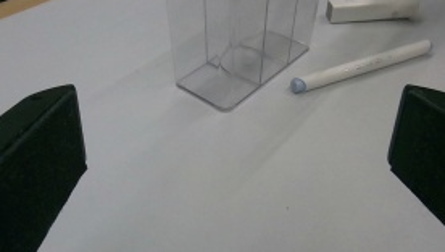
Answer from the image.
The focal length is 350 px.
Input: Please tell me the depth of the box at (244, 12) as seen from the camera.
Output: 8.8in.
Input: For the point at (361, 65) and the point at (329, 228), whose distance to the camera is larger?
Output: The point at (361, 65).
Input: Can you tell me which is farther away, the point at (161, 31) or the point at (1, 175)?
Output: The point at (161, 31).
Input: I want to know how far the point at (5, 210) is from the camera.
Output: 2.5in.
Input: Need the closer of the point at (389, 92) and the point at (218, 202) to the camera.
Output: The point at (218, 202).
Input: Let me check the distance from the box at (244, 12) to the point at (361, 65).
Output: 5.1in.
